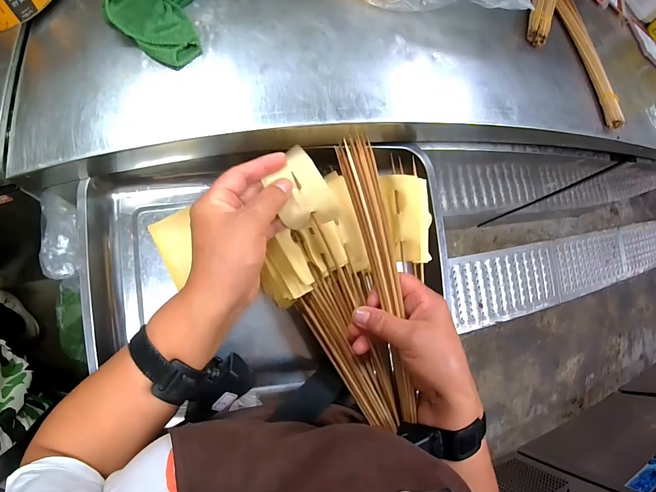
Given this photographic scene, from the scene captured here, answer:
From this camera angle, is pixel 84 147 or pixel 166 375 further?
pixel 84 147

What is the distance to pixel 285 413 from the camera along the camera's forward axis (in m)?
0.30

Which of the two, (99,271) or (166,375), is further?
(99,271)

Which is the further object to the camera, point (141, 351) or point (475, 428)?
point (475, 428)

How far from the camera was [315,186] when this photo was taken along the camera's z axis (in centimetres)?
31.5

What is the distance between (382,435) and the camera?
252mm

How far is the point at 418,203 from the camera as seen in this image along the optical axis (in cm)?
38.8

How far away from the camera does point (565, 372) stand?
1.30 metres

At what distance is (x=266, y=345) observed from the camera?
1.271 feet

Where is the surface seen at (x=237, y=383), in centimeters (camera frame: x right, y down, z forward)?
(-7.3, 11.4, 29.3)

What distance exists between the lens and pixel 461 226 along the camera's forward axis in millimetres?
1275

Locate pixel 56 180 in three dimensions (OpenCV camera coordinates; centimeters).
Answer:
(-29.1, -7.9, 33.4)

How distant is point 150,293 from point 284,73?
26.5 centimetres

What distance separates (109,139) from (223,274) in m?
0.17

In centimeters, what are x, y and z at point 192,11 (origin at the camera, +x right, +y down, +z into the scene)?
(-13.1, -25.7, 33.5)

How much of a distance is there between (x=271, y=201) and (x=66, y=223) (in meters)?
0.22

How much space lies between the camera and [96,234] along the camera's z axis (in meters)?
0.33

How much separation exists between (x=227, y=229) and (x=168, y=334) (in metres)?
0.09

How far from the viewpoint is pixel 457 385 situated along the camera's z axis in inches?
11.70

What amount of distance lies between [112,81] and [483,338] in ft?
4.14

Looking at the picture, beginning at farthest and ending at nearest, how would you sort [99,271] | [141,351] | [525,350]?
[525,350], [99,271], [141,351]

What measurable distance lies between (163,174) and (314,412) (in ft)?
1.02

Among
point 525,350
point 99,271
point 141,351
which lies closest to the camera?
point 141,351
